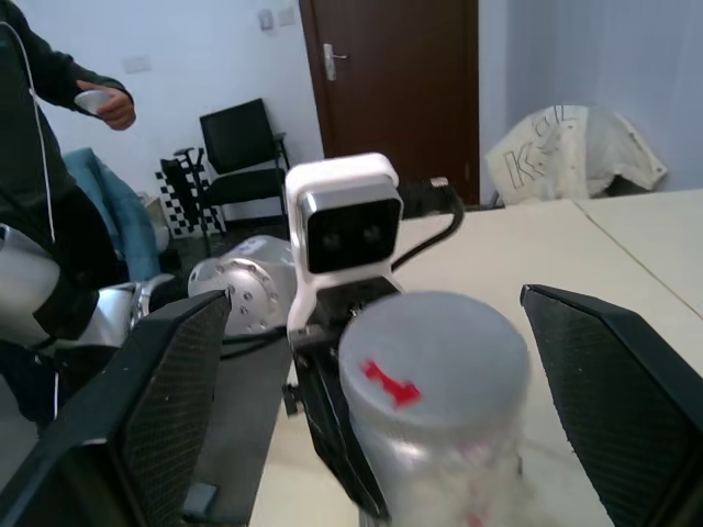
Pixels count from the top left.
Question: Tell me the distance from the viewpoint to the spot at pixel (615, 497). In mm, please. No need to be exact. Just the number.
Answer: 71

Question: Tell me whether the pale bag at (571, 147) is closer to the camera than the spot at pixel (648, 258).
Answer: No.

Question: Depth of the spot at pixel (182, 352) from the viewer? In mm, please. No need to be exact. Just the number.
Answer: 74

